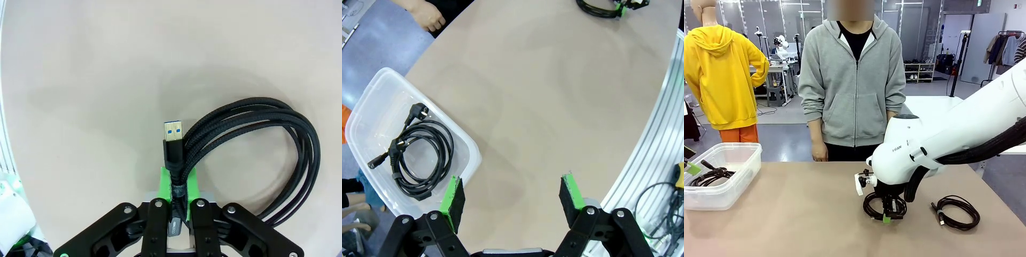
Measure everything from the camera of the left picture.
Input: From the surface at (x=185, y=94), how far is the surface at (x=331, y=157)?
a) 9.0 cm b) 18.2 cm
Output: b) 18.2 cm
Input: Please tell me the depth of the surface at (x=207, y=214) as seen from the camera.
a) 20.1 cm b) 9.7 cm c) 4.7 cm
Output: b) 9.7 cm
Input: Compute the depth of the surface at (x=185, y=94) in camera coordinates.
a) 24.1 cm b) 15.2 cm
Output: b) 15.2 cm
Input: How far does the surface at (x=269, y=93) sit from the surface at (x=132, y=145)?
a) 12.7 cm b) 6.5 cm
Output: a) 12.7 cm
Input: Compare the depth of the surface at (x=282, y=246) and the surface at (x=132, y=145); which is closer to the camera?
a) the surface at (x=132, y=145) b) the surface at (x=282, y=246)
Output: b) the surface at (x=282, y=246)
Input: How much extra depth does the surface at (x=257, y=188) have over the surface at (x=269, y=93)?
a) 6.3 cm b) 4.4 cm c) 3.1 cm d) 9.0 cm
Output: c) 3.1 cm
